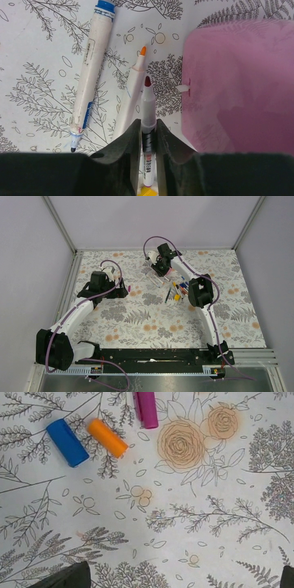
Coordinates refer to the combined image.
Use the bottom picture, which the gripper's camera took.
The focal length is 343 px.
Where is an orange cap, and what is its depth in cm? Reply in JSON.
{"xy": [107, 437], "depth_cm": 24.4}
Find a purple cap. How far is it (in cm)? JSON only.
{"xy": [145, 397], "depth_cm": 24.9}
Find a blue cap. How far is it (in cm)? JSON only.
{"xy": [67, 442], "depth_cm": 23.2}
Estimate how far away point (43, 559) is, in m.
0.246
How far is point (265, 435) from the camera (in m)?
0.294
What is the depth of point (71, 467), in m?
0.242
